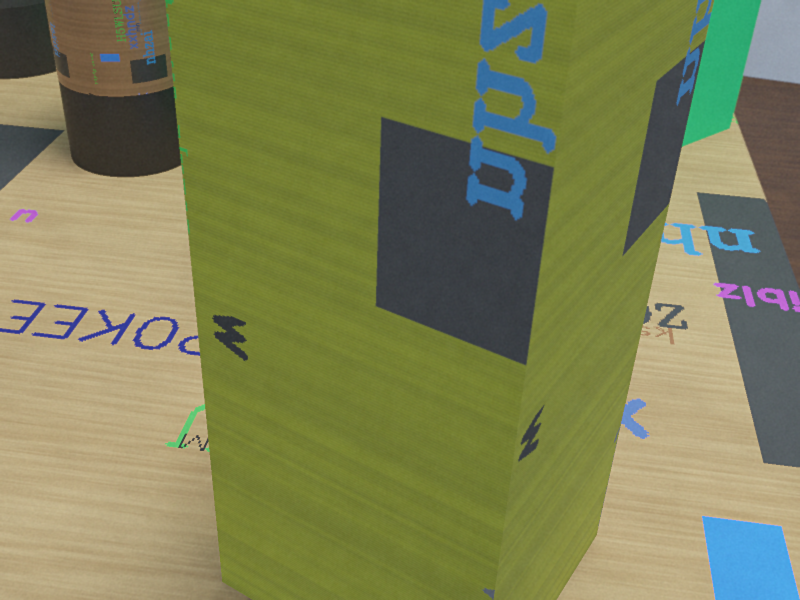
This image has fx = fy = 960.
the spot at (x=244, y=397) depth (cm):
21.2
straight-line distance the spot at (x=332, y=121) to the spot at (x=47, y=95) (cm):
41.5
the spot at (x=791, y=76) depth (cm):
279.2
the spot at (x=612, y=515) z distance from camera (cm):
28.2
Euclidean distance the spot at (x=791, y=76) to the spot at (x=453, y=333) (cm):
293.0
